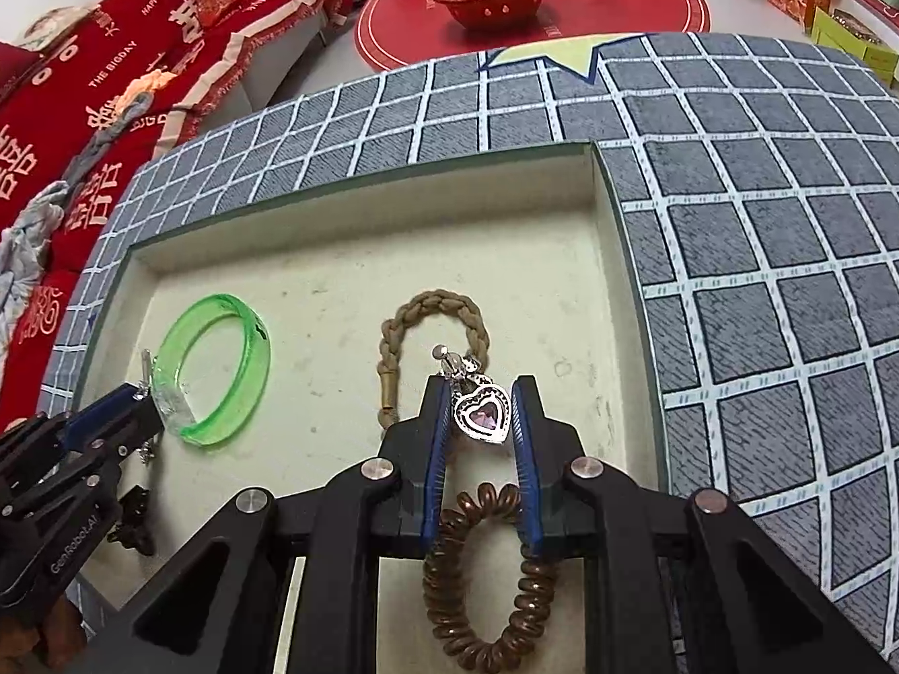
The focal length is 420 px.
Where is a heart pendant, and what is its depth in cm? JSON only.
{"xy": [483, 414], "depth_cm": 12.8}
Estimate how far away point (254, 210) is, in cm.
18.1
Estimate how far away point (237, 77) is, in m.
1.03
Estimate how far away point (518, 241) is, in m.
0.17
